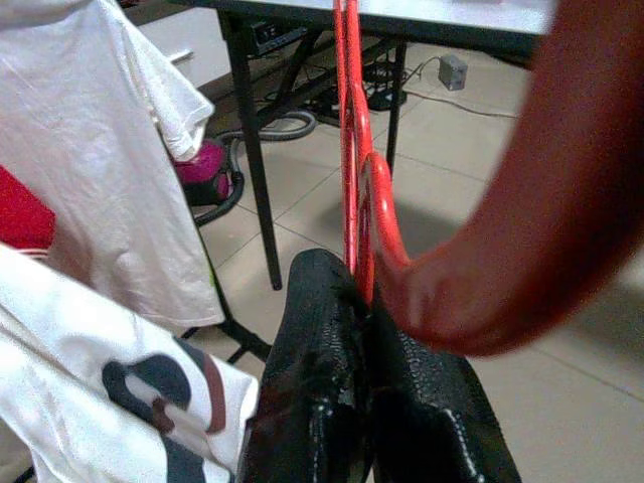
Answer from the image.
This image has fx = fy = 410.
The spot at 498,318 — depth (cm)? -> 6.1 cm
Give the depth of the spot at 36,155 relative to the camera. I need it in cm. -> 51.4 cm
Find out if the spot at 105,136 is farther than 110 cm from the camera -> nope
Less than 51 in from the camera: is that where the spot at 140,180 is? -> yep
